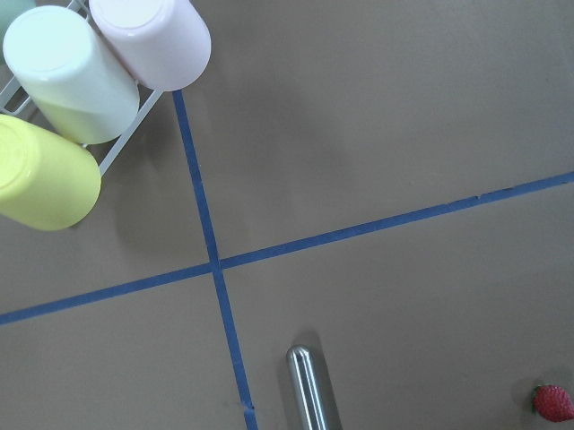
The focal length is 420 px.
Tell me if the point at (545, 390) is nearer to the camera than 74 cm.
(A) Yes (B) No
A
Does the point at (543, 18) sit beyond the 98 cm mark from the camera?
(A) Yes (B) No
B
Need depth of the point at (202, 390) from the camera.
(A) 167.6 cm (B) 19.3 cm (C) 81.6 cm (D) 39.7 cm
D
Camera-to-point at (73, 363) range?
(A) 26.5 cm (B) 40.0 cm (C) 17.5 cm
B
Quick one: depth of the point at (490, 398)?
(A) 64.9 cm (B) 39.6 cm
B
